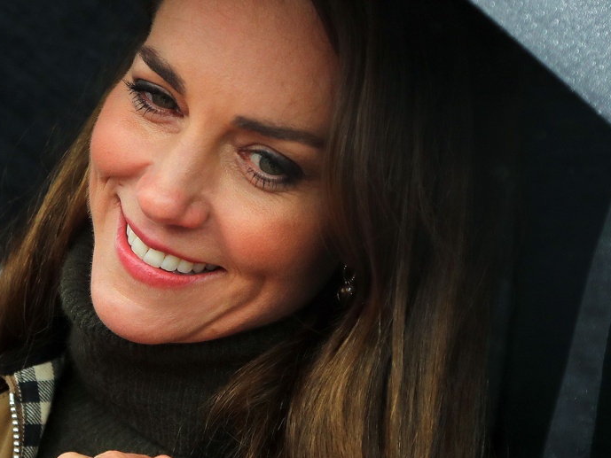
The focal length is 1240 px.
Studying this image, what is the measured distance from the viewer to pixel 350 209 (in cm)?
195

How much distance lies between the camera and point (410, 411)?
1.98 metres

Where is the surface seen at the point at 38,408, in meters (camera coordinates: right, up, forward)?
(-0.48, -0.32, 2.21)

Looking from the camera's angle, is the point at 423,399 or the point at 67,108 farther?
the point at 67,108

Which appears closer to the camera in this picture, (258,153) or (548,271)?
(258,153)

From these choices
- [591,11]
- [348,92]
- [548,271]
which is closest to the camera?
[591,11]

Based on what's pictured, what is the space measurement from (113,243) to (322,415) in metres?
0.47

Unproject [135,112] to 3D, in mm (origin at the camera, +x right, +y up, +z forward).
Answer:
(-286, 195, 2084)

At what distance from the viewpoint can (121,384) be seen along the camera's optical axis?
2.14 m

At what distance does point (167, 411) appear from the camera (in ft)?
6.95

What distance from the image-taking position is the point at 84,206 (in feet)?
7.92

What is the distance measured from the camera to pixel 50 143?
104 inches

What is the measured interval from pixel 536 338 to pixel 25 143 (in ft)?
3.82

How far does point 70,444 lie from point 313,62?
2.68 feet

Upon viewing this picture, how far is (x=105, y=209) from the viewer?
2.15 metres

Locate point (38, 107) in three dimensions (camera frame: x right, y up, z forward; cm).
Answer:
(-58, 26, 269)

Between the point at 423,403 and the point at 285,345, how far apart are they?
0.26m

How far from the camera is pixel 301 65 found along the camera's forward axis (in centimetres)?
197

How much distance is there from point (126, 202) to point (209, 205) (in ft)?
0.58

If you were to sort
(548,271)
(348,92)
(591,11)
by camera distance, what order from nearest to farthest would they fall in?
1. (591,11)
2. (348,92)
3. (548,271)

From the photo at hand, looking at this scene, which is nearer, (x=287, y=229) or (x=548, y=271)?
(x=287, y=229)

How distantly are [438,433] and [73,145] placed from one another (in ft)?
3.26

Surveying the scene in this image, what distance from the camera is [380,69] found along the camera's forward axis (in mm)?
1959
